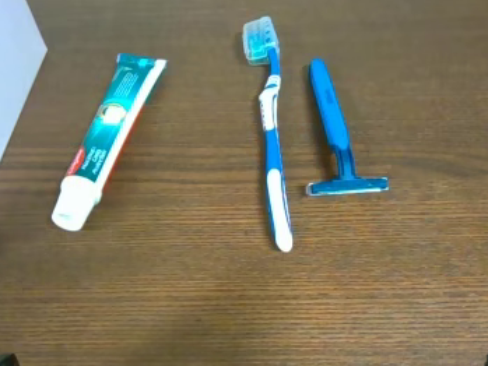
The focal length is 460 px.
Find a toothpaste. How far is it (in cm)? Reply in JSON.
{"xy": [139, 69], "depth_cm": 31.0}
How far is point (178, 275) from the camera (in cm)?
23.0
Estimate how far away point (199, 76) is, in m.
0.322
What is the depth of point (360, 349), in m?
0.204
